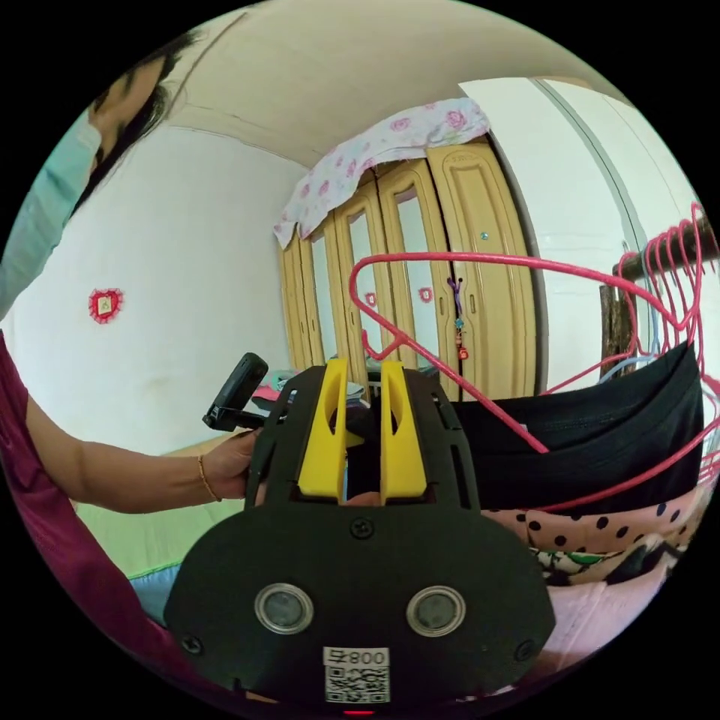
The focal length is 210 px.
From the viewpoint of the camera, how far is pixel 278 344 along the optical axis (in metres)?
2.32

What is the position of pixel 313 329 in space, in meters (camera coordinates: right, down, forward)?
(-0.489, -0.371, 2.054)

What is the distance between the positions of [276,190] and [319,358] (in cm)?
218.3

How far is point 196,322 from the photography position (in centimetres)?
160.8

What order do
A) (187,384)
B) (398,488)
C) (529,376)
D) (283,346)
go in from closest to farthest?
1. (398,488)
2. (529,376)
3. (187,384)
4. (283,346)

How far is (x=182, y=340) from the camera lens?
1529 millimetres

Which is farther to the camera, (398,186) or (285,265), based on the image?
(285,265)

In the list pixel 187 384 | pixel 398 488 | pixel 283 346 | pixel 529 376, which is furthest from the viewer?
pixel 283 346

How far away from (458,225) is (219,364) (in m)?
2.35

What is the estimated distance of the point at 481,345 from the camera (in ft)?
4.03

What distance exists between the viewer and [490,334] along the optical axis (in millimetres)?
1196

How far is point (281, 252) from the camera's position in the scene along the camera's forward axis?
82.77 inches

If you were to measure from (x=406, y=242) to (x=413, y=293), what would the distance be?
398 millimetres

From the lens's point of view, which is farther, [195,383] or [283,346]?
[283,346]

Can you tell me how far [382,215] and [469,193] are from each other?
2.212ft

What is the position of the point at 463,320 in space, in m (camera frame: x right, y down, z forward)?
(0.643, -0.295, 1.242)

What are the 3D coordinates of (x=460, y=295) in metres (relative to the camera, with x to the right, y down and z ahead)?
(0.622, -0.449, 1.209)

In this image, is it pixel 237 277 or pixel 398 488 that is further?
pixel 237 277

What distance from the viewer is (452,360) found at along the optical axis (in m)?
1.33

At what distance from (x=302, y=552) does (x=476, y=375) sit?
146.3 centimetres

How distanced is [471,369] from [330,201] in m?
1.77

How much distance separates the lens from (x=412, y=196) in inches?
48.77

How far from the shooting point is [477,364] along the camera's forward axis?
1.26m
